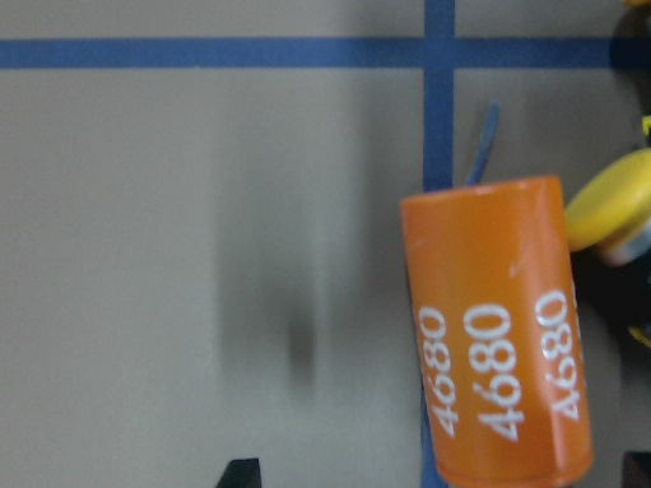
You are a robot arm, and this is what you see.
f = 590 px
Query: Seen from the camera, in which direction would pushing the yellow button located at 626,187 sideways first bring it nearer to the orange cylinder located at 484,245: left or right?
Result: Left
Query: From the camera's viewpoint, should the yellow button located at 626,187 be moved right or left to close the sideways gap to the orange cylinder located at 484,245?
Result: Left
